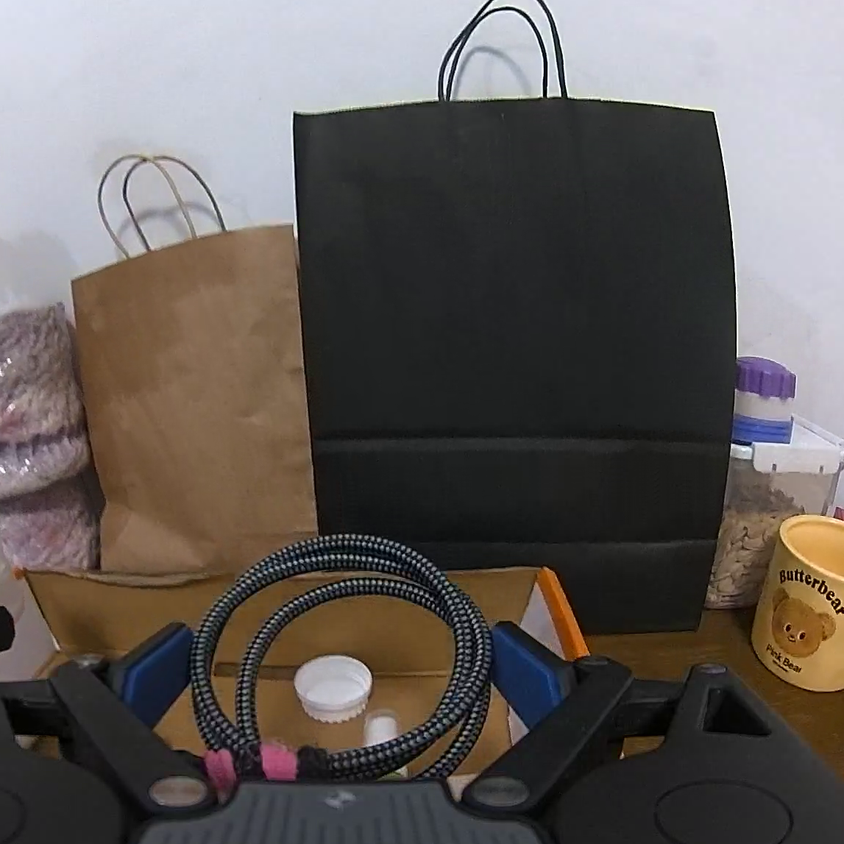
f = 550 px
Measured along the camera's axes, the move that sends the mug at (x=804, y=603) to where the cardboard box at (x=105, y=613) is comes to 41.2cm left, 1.4cm down and 10.0cm forward.
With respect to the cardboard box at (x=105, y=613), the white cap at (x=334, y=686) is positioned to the right in the frame.
